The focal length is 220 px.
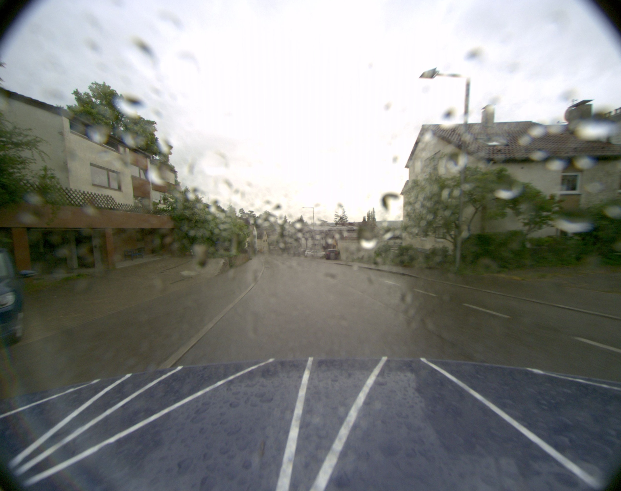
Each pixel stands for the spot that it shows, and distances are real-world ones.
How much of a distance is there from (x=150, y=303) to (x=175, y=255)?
516 inches

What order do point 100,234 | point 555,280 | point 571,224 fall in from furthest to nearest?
point 100,234, point 571,224, point 555,280

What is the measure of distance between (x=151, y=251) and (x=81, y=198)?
6.71 metres

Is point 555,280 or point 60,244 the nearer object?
point 555,280

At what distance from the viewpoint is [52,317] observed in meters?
5.55

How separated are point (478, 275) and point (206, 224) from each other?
68.5 ft

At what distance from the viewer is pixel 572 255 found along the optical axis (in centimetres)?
914

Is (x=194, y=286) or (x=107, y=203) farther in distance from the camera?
(x=107, y=203)

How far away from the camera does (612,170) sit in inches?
446

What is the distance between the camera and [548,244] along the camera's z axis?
9.28m

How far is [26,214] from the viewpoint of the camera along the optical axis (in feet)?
26.0

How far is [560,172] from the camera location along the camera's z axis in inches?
449

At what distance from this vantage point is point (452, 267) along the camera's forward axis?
963cm

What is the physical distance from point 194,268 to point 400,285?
12673 millimetres

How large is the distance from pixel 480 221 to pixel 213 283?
1464 cm

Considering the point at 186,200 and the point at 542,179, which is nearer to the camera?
the point at 542,179

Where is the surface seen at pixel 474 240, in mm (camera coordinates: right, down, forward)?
(6747, -295, 9061)

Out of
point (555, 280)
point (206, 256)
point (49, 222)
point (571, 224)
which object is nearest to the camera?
point (555, 280)

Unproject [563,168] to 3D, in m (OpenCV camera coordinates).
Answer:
(13.19, -4.16, 11.43)

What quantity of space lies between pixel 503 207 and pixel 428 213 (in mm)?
3459

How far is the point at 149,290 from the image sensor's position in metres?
9.10

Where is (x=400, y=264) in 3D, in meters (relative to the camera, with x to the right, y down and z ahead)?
(5.63, 1.03, 13.87)

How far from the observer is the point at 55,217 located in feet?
27.0
